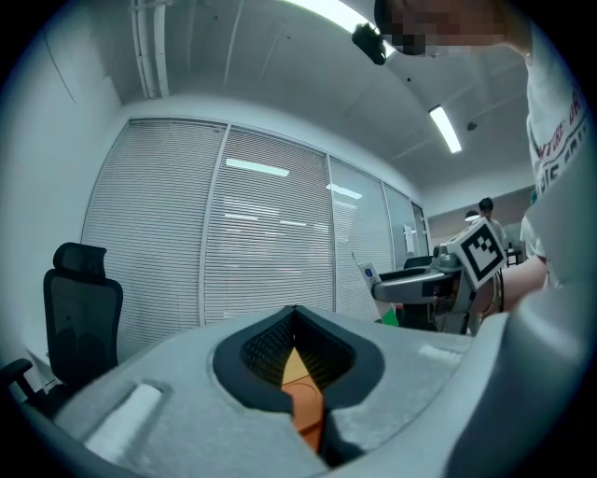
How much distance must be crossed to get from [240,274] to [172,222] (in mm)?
605

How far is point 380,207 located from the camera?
1819 millimetres

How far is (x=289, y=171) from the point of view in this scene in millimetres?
1255

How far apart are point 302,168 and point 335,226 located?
2.190 ft

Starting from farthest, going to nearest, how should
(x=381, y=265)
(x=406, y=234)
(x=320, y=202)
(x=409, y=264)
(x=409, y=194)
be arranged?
(x=409, y=194) > (x=406, y=234) > (x=381, y=265) > (x=320, y=202) > (x=409, y=264)

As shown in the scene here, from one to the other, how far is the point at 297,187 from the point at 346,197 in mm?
627

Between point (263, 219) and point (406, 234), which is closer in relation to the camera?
point (263, 219)

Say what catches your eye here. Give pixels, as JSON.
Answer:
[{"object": "container", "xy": [305, 411]}]

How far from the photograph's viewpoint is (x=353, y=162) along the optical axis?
66.56 inches

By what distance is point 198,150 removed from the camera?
918 mm

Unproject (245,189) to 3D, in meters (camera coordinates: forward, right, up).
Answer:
(1.046, -0.407, 0.375)

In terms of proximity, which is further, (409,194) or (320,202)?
(409,194)

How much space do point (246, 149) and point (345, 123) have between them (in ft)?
5.979

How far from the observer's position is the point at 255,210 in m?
1.056

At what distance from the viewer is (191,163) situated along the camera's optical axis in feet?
2.907

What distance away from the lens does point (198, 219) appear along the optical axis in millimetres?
867

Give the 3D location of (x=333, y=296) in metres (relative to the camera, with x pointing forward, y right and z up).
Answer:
(1.241, 0.339, -0.554)

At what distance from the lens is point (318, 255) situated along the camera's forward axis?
123.9cm
